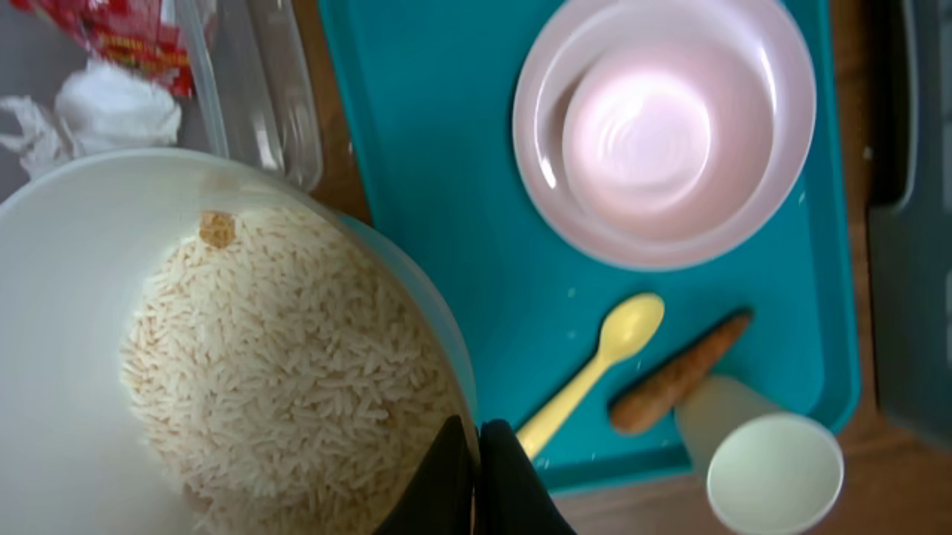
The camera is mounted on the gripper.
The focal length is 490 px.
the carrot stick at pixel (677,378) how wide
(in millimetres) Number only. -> 25
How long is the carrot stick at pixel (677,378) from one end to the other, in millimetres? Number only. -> 117
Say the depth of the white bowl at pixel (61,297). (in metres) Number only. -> 0.106
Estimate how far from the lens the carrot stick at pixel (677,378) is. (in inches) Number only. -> 13.1
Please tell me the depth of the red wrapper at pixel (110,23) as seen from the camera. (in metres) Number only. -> 0.305
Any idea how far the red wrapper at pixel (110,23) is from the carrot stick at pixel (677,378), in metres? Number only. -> 0.439
